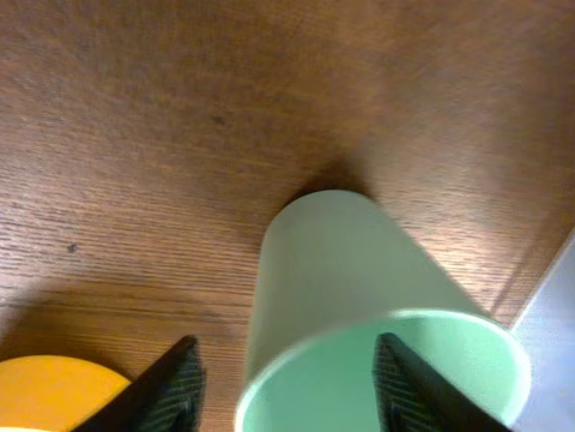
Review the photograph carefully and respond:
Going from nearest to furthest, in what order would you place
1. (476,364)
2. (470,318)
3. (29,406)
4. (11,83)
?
(470,318) < (476,364) < (11,83) < (29,406)

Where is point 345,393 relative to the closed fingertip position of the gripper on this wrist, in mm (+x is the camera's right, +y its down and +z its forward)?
(21, 30, 46)

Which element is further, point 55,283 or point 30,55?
point 55,283

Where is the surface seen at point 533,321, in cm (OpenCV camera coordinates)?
(13.5, 5.7, 20.9)

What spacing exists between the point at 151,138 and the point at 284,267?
0.073 metres

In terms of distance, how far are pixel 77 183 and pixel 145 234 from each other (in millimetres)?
33

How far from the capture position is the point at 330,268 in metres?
0.103

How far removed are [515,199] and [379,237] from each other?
3.68 inches

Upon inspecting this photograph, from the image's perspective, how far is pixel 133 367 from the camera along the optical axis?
0.204 meters

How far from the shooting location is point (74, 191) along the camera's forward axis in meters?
0.154

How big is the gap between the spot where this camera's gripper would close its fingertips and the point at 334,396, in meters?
0.056

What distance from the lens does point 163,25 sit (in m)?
0.128

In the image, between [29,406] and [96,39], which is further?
[29,406]

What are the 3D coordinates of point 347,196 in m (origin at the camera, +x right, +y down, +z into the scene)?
(0.025, -0.008, 0.158)

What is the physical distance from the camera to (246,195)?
16.1 cm

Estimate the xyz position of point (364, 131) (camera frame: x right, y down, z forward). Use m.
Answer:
(0.030, -0.033, 0.152)

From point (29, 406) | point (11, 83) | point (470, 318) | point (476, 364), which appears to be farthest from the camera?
point (29, 406)

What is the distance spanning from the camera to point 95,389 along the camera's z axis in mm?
181

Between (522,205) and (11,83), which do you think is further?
(522,205)

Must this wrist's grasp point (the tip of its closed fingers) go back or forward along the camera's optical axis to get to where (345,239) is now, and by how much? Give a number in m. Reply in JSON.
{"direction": "forward", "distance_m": 0.022}

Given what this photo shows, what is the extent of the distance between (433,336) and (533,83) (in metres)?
0.104

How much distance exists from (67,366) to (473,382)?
179 millimetres

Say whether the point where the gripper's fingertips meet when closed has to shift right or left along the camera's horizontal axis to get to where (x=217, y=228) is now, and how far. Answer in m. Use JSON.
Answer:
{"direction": "left", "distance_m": 0.030}

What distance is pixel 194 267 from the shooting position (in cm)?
17.6

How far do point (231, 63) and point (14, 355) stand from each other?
0.178m

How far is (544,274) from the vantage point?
0.646ft

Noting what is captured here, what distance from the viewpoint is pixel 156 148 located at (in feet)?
0.486
